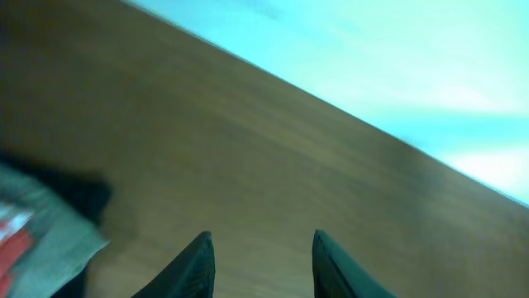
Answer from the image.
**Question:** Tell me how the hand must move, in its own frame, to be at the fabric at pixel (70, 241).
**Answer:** 9 inches left, 6 inches down and 6 inches forward

